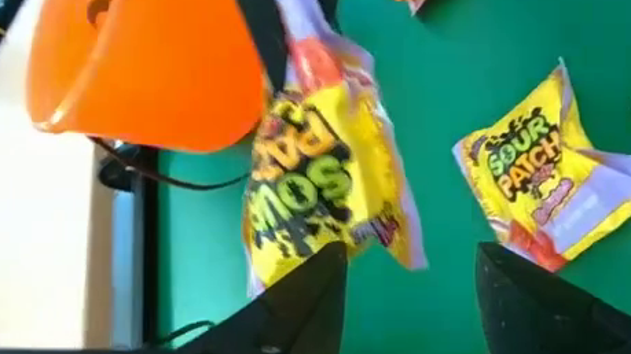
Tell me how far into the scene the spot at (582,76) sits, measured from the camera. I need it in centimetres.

19.4

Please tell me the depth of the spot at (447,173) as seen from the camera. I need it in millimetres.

234

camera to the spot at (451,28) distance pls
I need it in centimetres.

25.3

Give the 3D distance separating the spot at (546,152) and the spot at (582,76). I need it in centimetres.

4.8

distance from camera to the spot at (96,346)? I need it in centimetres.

46.7

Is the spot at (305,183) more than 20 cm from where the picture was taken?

No.

